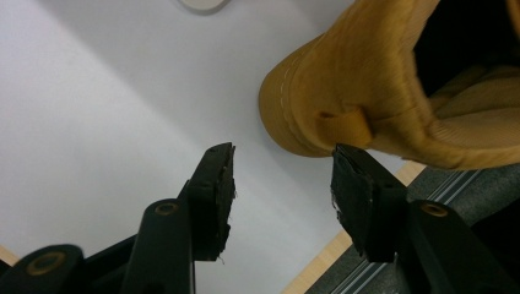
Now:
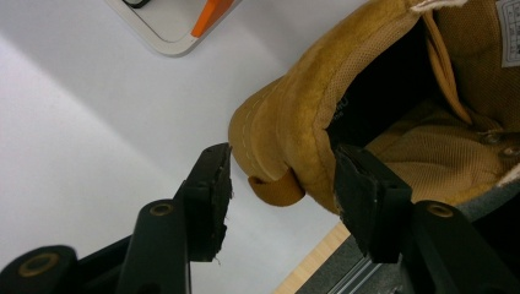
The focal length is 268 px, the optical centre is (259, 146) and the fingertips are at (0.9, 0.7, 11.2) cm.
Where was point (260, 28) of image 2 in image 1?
out of view
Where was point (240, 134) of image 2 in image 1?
[278, 93]
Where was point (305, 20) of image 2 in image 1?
out of view
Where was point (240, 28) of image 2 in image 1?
out of view
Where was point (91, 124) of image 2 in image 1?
[112, 85]
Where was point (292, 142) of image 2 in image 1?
[372, 65]
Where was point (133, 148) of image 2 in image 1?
[156, 113]
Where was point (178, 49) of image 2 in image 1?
[208, 4]
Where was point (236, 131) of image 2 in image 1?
[271, 93]
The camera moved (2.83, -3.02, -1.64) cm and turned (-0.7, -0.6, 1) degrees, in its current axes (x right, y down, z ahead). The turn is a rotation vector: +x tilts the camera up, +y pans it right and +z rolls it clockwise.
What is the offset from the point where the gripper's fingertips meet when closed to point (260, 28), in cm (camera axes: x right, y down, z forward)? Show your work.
Match in image 1: out of view, so can't triangulate
Depth: about 23.3 cm
Right of the camera = (x - centre x) * depth / focal length = (260 - 259) * 23.3 / 268 = 0.1 cm
Down from the camera = (y - centre y) * depth / focal length = (28 - 146) * 23.3 / 268 = -10.3 cm
Offset = (right, down, depth) - fingertips = (0.1, -10.3, 23.3) - (0.9, 0.7, 11.2) = (-0.8, -11.0, 12.1) cm
Would closing now pinch that exact spot? no
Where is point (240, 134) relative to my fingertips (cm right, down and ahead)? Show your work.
Match in image 1: (278, 93)
Lens distortion: small
Corrected for the turn = (278, 93) rotated by (0.7, 0.6, -1) degrees = (280, 89)
Parallax in y = 89 - 134 = -45 px
Pixels from centre = 89 - 146 = -57 px
Depth = (focal length * move down - pixels from centre * move ahead) / parallax = (268 * (-3.02) - (-57) * (-1.64)) / (-45) = (-809.36 - 93.48) / (-45) = -902.84 / (-45) = 20.1 cm
Right of the camera = (x - centre x) * depth / focal length = (240 - 259) * 20.1 / 268 = -1.4 cm
Down from the camera = (y - centre y) * depth / focal length = (134 - 146) * 20.1 / 268 = -0.9 cm
Offset = (right, down, depth) - fingertips = (-1.4, -0.9, 20.1) - (0.9, 0.7, 11.2) = (-2.3, -1.6, 8.9) cm
Would closing now pinch that exact spot? no
